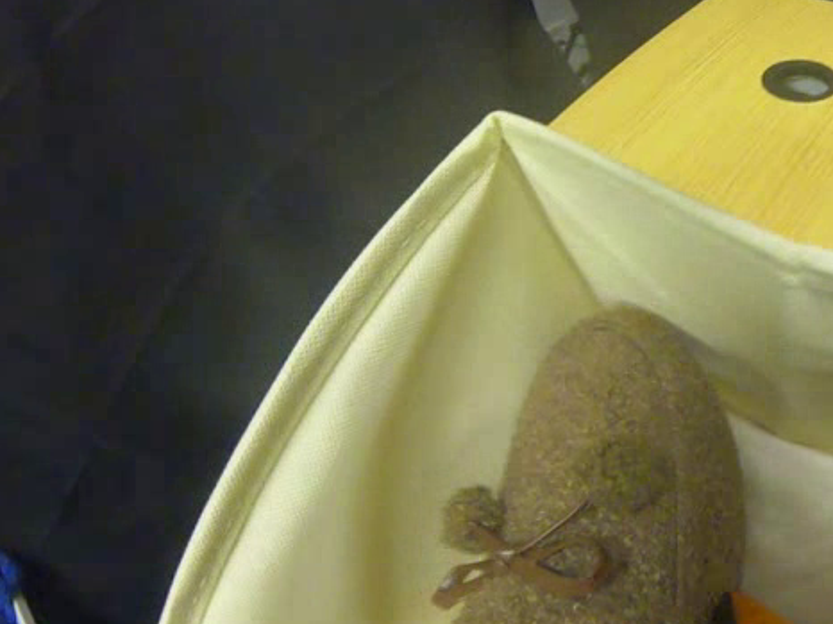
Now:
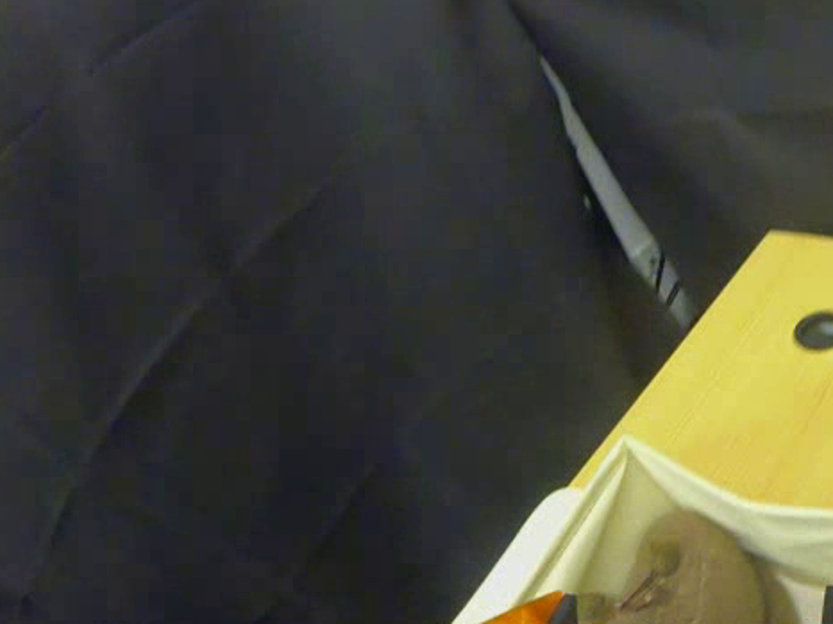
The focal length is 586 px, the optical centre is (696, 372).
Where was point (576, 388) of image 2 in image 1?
hidden
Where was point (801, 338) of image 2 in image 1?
[772, 87]
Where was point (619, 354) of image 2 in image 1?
hidden
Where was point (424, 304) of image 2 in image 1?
[272, 55]
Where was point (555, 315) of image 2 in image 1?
[432, 74]
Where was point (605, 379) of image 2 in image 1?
hidden
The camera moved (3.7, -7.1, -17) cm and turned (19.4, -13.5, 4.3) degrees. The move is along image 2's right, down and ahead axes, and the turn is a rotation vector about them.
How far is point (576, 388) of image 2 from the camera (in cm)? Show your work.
Match in image 1: hidden, so can't triangulate
Estimated depth ≈ 100.9 cm
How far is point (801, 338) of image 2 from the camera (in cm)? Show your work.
Match in image 1: (772, 87)
Lens distortion: too large to triangulate
Estimated depth ≈ 59.6 cm
